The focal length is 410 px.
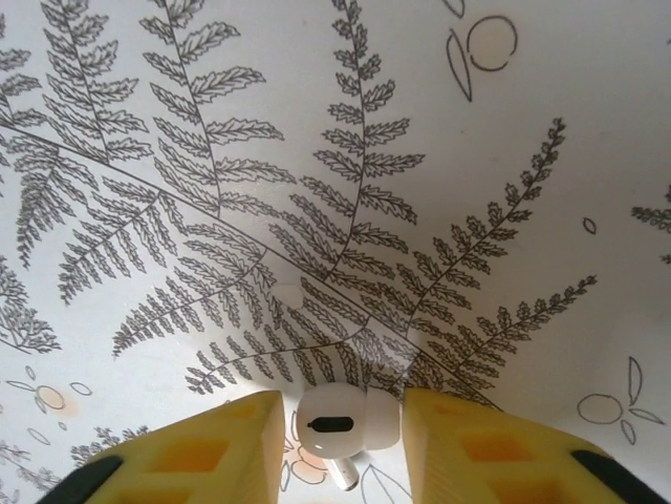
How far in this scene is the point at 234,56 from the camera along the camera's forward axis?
6.8cm

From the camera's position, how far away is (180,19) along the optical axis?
0.221ft

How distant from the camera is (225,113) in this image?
73mm

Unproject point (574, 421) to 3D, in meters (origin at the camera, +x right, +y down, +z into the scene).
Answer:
(0.050, 0.036, 0.085)

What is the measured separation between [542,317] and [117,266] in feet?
0.30

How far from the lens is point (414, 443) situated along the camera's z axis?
7.8 cm

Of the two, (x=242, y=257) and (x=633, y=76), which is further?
(x=242, y=257)

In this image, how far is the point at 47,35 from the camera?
7.3 centimetres

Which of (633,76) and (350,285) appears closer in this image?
(633,76)

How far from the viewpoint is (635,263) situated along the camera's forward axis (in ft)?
0.23

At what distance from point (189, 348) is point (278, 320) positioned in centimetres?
2.6

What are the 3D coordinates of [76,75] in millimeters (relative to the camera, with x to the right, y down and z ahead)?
(-49, -33, 75)

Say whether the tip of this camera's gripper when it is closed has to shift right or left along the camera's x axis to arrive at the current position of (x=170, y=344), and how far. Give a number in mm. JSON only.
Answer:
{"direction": "left", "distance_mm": 43}

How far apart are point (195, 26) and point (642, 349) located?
9.8 cm

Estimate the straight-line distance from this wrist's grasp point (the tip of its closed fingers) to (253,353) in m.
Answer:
0.02

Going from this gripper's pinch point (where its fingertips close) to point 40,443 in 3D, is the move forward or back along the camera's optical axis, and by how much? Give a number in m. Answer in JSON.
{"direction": "forward", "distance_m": 0.039}

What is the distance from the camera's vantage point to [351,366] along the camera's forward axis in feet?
0.30

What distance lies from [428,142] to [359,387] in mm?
56

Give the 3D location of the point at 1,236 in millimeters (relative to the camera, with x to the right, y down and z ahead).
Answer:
(-81, -4, 97)

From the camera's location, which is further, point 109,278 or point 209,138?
point 109,278

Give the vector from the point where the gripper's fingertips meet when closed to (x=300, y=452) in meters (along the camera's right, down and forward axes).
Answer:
(-0.011, 0.017, 0.014)

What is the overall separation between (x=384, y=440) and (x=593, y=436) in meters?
0.04

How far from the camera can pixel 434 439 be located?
0.223 feet

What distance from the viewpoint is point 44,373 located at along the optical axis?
11.6cm

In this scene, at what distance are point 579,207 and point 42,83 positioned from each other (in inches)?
3.95
